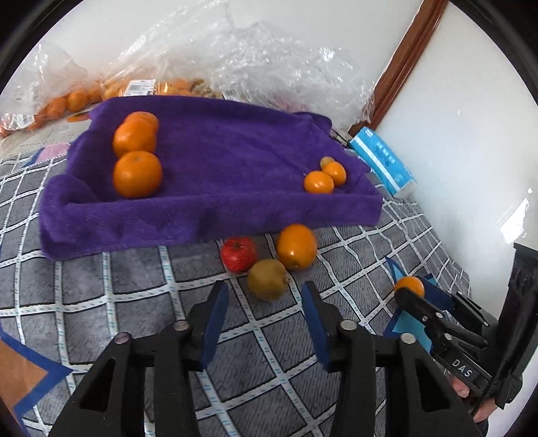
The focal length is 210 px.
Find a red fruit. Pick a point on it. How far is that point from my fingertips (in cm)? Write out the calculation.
Where the fingertips would meet: pixel (265, 287), depth ≈ 13.1 cm
Red fruit: pixel (239, 254), depth ≈ 13.1 cm
Ahead = object depth − fingertip depth = 13.1 − 13.1 = 0.0 cm
Right of the fingertips ≈ -1.7 cm
Down from the fingertips ≈ -2.2 cm
Straight-line distance = √(ahead² + right² + down²) = √(0.0² + (-1.7)² + (-2.2)²) = 2.8 cm
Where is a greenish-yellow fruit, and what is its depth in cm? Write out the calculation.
Location: (268, 278)
Opposite edges: (253, 265), (282, 294)
Size in pixels = √((282 − 253)² + (294 − 265)²) = 41 px
Actual size ≈ 2.6 cm
Distance = focal length × actual size / size in pixels = 210 × 2.6 / 41 = 13.3 cm
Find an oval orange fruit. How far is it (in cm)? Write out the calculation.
Location: (297, 246)
Opposite edges: (296, 224), (296, 270)
Size in pixels = 270 − 224 = 46 px
Actual size ≈ 3.4 cm
Distance = focal length × actual size / size in pixels = 210 × 3.4 / 46 = 15.5 cm
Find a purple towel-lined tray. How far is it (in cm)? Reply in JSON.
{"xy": [208, 215], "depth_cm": 12.8}
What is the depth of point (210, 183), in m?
0.181
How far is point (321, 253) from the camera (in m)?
0.185
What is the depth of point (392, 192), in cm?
34.0
